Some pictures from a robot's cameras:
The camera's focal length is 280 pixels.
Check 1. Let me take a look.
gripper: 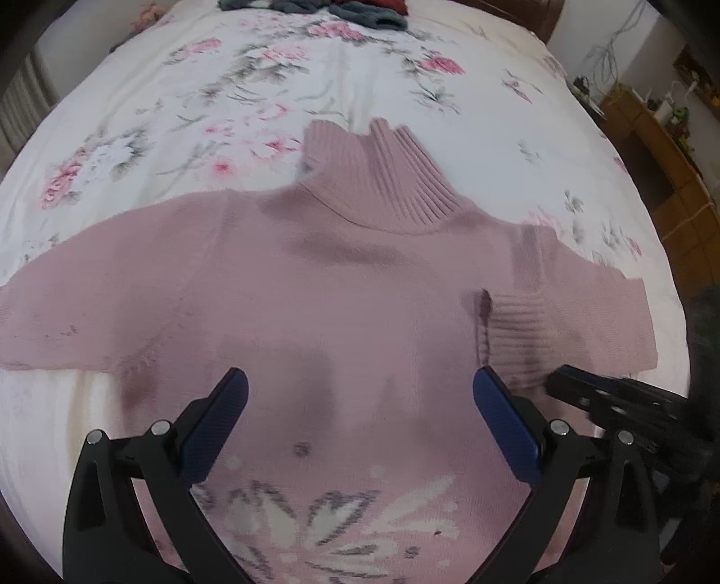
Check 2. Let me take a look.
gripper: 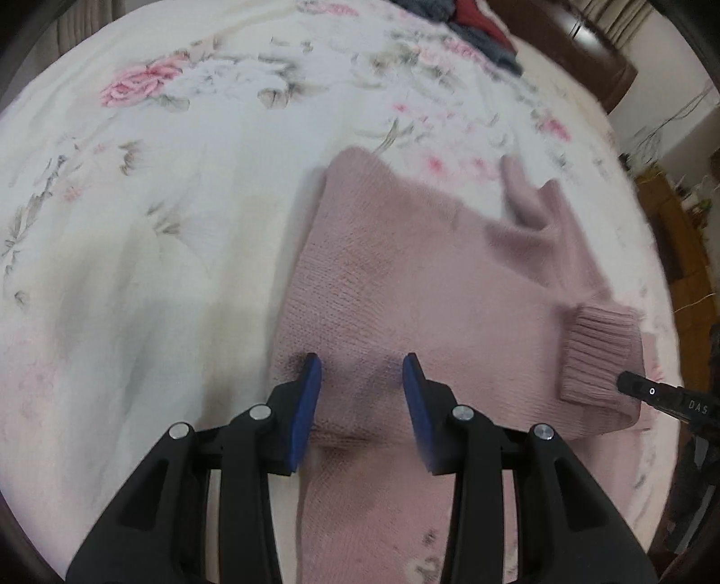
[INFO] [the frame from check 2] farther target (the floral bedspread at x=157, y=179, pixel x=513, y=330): pixel x=513, y=330
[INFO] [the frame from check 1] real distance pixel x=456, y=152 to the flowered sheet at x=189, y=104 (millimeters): 387
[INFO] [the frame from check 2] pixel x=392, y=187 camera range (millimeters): 147
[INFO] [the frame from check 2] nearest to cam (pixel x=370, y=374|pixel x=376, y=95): pixel x=370, y=374
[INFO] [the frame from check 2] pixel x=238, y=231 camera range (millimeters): 131
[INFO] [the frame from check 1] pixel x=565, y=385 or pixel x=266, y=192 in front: pixel x=565, y=385
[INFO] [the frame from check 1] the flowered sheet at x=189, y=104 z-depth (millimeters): 271
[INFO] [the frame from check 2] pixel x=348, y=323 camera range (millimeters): 131
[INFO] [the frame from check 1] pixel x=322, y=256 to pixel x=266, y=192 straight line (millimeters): 90
